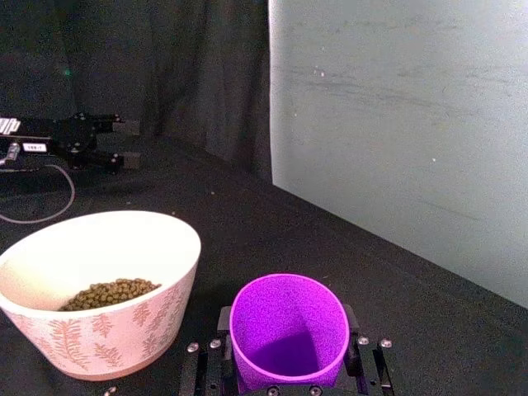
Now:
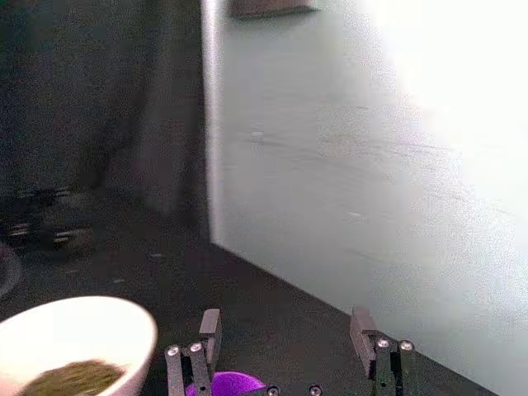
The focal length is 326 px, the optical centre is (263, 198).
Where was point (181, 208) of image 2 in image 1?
[241, 158]
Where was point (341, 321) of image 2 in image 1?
[414, 264]
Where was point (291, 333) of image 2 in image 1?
[355, 273]
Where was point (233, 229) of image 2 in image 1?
[294, 181]
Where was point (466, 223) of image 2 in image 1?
out of view
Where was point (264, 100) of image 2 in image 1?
[331, 34]
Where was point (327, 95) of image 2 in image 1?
[407, 18]
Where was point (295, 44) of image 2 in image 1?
out of view
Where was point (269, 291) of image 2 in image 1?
[331, 230]
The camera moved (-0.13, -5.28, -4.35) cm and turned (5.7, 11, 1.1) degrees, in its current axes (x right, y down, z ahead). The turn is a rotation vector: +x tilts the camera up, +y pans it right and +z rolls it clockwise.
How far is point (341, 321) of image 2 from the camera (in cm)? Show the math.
Match in image 1: (414, 264)
Lens distortion: small
Corrected for the turn = (414, 264) rotated by (-5.7, -11, -1.1) degrees = (347, 291)
Disparity in y = 291 − 321 = -30 px
Pixels from centre = 291 − 198 = 93 px
Depth = (focal length × move down − pixels from centre × move ahead) ÷ disparity = (326 × (-5.28) − 93 × (-4.35)) ÷ (-30) = (-1721.28 − (-404.55)) ÷ (-30) = -1316.73 ÷ (-30) = 43.9 cm
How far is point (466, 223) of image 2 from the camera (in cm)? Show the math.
Match in image 1: out of view, so can't triangulate
Depth by eye ≈ 59.9 cm
